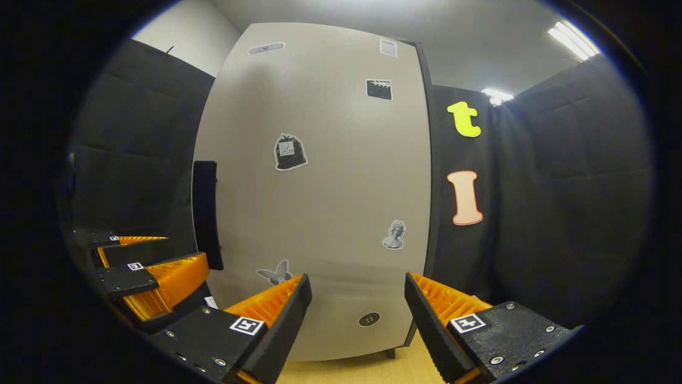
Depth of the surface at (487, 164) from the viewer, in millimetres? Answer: 846 millimetres.
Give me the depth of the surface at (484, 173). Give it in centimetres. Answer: 83.7 centimetres.
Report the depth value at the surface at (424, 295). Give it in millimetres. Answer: 103 millimetres.
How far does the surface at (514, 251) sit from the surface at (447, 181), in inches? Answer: 21.6 inches.
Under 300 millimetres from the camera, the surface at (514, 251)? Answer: No.
